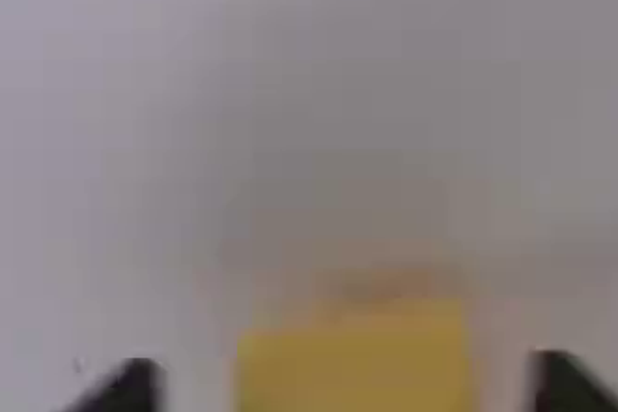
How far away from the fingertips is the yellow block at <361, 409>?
0.006 metres
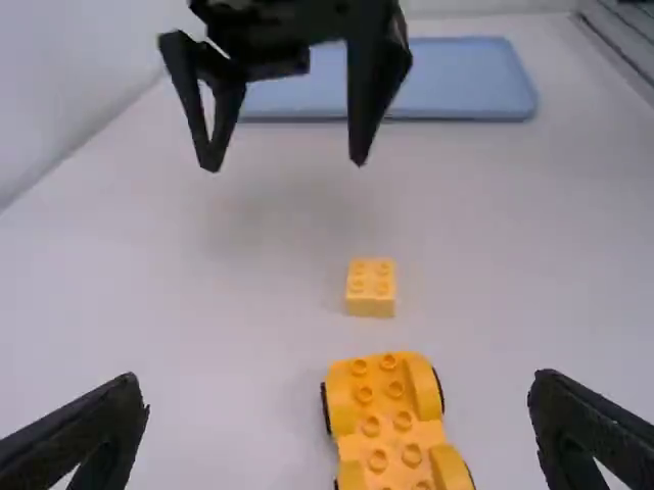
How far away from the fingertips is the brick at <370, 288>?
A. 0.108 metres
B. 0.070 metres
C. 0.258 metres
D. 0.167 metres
D. 0.167 metres
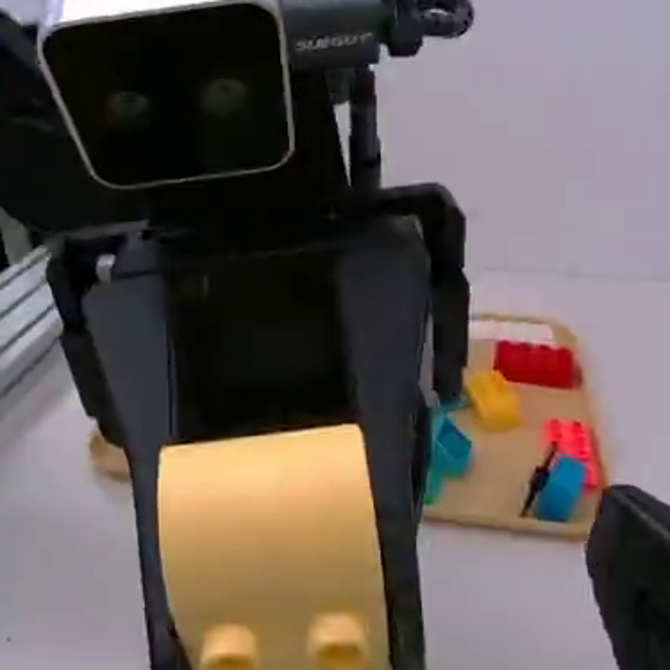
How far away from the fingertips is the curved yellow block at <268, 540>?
0.008 metres
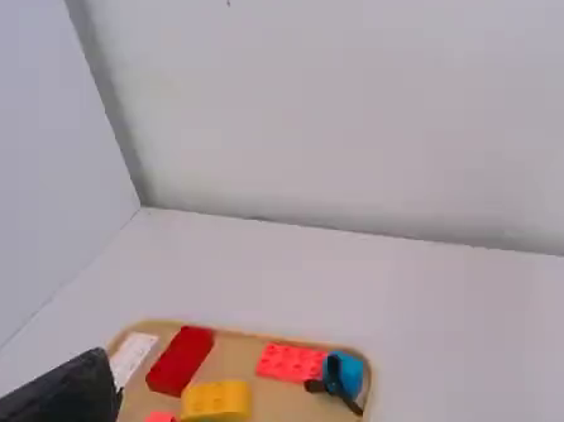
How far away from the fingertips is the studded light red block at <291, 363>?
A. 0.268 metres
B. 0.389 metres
B. 0.389 metres
